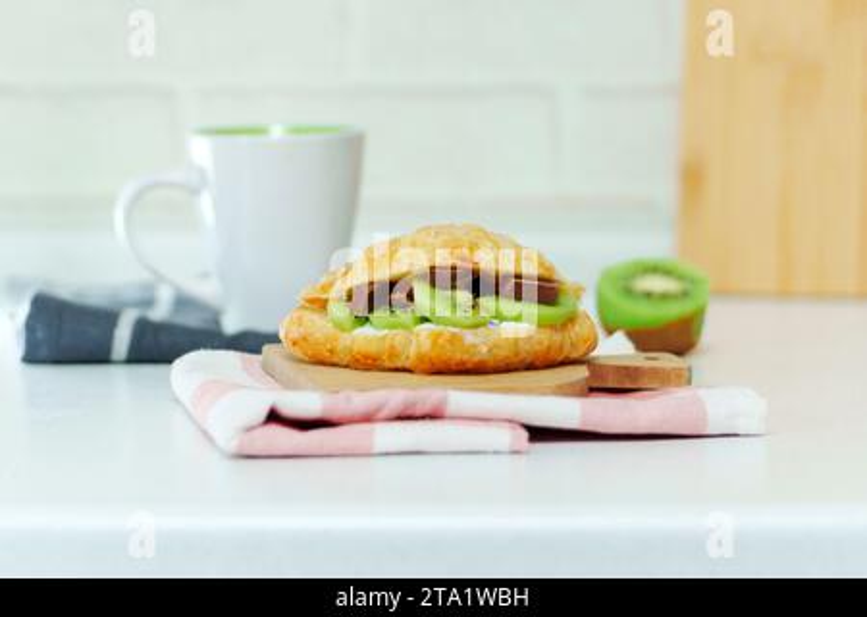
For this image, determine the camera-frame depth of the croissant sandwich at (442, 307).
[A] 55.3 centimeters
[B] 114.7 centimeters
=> B
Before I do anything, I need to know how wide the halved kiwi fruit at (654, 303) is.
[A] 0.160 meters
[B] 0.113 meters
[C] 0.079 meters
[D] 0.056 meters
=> D
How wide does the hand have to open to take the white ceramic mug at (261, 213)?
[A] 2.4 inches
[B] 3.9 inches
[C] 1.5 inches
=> B
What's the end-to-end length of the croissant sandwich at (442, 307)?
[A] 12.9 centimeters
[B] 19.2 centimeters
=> A
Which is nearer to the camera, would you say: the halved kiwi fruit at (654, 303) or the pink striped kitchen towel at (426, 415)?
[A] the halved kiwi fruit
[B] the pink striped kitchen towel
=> B
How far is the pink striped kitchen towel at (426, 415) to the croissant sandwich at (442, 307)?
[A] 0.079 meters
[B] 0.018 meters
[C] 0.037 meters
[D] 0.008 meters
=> A
